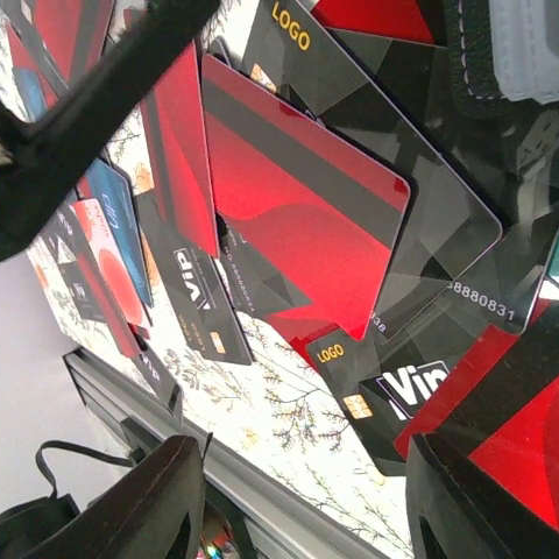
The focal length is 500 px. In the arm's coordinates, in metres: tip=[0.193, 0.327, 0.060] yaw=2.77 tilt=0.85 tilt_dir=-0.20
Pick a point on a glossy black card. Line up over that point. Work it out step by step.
Glossy black card: pixel (516, 150)
Where the gripper would land: (466, 346)
Offset right in the picture ≈ 0.002 m
Offset up in the picture ≈ 0.049 m
Picture right, in the arm's axes = (cos(yaw), sin(yaw)) = (cos(2.77), sin(2.77)) = (-0.932, 0.363)
Picture up, in the arm's axes = (-sin(yaw), cos(yaw)) = (-0.363, -0.932)
Move = offset right × picture right + offset up × picture up = 0.002 × (-0.932, 0.363) + 0.049 × (-0.363, -0.932) = (-0.020, -0.045) m
Goal = tip + move = (0.193, 0.327) + (-0.020, -0.045) = (0.173, 0.282) m
Distance to move = √((-0.020)² + (-0.045)²) = 0.049 m
Lined up to begin with (within 0.02 m)? 0.049 ≥ 0.02, so no
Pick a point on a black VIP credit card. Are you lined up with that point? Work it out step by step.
Black VIP credit card: pixel (297, 61)
Where the gripper would land: (466, 346)
Offset right in the picture ≈ -0.059 m
Offset up in the picture ≈ 0.058 m
Picture right, in the arm's axes = (cos(yaw), sin(yaw)) = (cos(2.77), sin(2.77)) = (-0.932, 0.363)
Picture up, in the arm's axes = (-sin(yaw), cos(yaw)) = (-0.363, -0.932)
Move = offset right × picture right + offset up × picture up = -0.059 × (-0.932, 0.363) + 0.058 × (-0.363, -0.932) = (0.034, -0.075) m
Goal = tip + move = (0.193, 0.327) + (0.034, -0.075) = (0.227, 0.252) m
Distance to move = √(0.034² + (-0.075)²) = 0.082 m
Lined up (within 0.02 m)? 0.082 ≥ 0.02, so no
